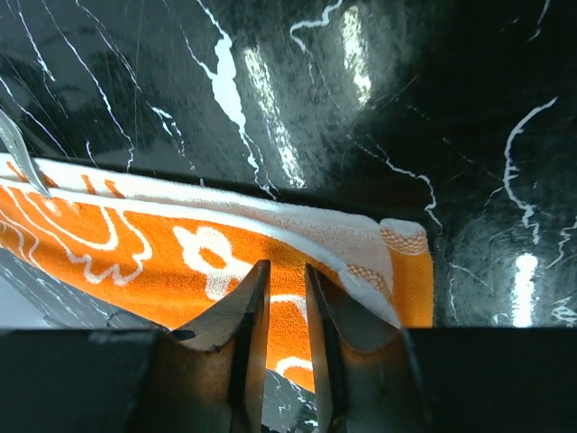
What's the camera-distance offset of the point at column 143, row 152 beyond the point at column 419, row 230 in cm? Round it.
5 centimeters

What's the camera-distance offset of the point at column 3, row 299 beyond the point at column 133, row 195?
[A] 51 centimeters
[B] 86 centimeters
A

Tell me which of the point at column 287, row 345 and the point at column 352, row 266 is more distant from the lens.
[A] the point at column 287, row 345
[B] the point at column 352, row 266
A

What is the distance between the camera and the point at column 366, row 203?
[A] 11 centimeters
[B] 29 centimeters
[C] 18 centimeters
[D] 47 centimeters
A

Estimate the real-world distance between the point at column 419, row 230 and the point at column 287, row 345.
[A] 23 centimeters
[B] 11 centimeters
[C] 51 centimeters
B

